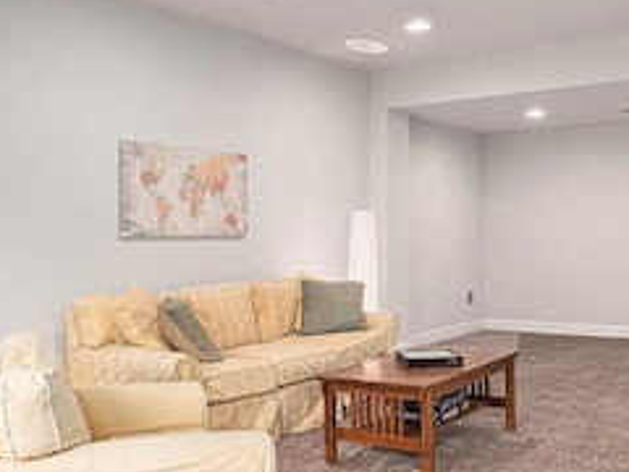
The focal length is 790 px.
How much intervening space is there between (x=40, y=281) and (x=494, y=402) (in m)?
2.69

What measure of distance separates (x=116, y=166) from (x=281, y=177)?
5.36 ft

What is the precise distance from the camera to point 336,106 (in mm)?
6878

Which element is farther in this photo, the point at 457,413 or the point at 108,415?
the point at 457,413

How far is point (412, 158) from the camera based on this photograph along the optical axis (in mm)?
7954

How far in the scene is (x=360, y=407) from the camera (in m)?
4.03

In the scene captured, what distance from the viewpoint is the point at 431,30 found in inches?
229

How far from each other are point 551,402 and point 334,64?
3.29m

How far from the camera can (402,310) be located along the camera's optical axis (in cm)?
734

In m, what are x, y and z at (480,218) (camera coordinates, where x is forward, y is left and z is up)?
(9.48, -1.95, 0.18)

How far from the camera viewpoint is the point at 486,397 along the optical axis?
4555 millimetres

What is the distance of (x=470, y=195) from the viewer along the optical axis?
30.3ft

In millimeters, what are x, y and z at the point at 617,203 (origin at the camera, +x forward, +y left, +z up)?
(8736, -3256, 337)

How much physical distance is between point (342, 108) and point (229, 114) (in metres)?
1.50

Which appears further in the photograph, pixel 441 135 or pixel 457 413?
pixel 441 135

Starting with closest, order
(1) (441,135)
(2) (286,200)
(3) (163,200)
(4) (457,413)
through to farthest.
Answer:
1. (4) (457,413)
2. (3) (163,200)
3. (2) (286,200)
4. (1) (441,135)

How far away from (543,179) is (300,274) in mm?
4237

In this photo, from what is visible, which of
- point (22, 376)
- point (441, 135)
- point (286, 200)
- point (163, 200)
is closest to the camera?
point (22, 376)

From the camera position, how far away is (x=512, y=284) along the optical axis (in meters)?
9.31

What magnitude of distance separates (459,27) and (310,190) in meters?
1.70

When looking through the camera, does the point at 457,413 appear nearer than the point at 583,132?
Yes

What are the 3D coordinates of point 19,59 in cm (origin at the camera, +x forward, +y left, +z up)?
(433, 162, 96)

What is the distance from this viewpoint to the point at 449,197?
878 cm
